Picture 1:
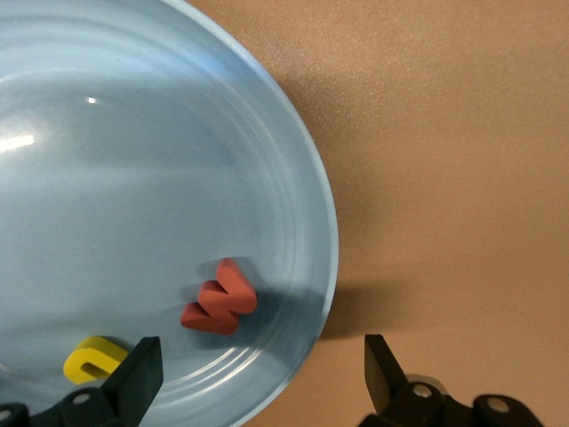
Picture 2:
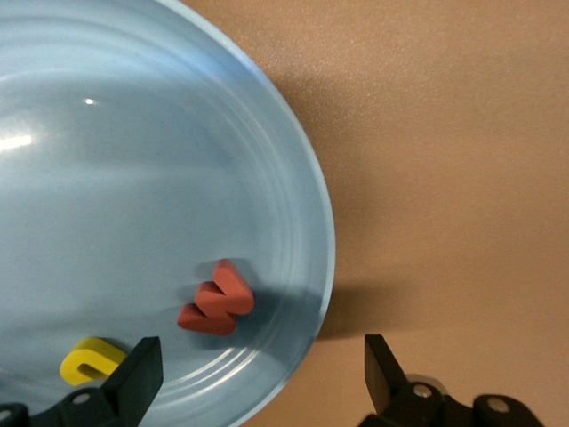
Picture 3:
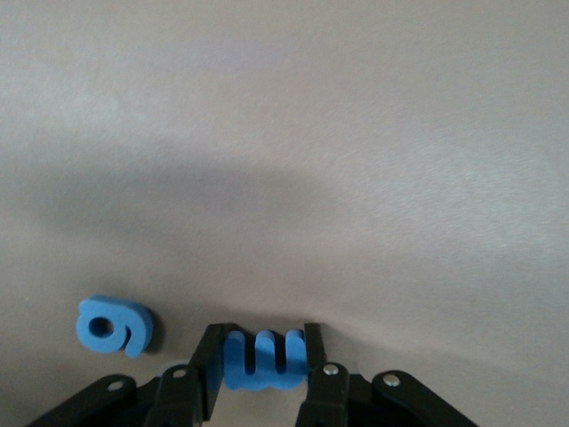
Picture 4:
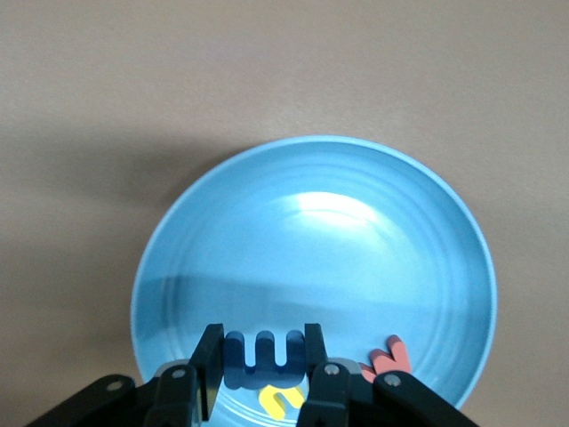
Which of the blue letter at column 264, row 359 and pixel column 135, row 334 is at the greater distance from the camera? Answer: I think pixel column 135, row 334.
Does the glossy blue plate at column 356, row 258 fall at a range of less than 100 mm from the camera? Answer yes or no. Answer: no
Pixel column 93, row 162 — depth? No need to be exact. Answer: About 187 mm.
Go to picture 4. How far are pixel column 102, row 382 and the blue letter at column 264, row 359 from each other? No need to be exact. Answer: It comes to 62 mm.
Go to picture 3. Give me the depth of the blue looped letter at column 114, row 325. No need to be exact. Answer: Roughly 153 mm.
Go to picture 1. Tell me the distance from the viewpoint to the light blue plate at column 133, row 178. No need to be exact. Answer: 137 mm or so.
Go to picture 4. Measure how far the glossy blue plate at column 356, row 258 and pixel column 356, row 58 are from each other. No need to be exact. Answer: It comes to 114 mm.
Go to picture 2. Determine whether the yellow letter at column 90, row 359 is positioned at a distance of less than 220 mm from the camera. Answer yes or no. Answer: yes
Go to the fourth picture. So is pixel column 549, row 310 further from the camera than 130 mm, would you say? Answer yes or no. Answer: yes
